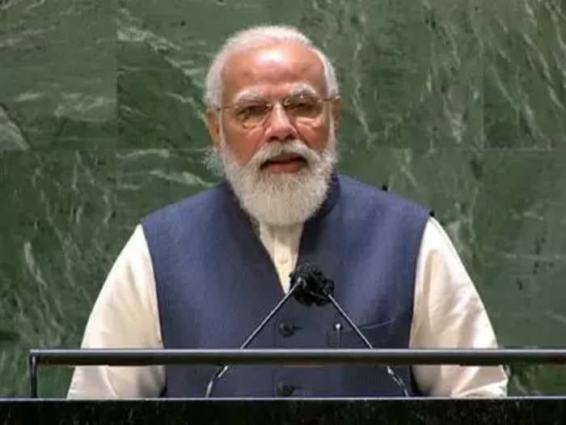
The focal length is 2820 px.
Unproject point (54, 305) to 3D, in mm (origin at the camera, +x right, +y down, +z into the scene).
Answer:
(-727, 296, 8977)

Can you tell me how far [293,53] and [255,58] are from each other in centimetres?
8

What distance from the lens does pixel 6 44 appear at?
8.77 meters

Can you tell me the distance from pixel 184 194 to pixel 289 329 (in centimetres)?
323

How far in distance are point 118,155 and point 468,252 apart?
1.15 meters

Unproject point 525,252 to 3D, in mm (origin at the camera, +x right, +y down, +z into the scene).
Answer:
(773, 126, 8969)

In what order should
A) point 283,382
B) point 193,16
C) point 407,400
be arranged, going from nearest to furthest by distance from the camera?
point 407,400
point 283,382
point 193,16

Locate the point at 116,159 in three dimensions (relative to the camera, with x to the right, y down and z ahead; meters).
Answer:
(-0.53, -0.17, 8.90)

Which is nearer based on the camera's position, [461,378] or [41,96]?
[461,378]

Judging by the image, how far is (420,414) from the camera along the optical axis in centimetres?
350

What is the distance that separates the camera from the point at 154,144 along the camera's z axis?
8859mm

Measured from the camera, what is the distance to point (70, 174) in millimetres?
8914

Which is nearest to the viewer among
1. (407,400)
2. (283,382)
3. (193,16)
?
(407,400)

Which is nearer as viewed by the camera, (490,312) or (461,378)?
(461,378)

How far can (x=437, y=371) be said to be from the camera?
573 centimetres

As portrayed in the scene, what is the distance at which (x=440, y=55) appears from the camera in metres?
8.84

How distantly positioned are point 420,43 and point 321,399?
5.37m

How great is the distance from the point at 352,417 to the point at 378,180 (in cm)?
541

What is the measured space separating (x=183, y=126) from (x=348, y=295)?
3058 mm

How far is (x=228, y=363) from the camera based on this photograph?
3.87 metres

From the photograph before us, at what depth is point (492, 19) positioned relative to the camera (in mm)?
8852

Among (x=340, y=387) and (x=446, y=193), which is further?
(x=446, y=193)

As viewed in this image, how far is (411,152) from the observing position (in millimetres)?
8898
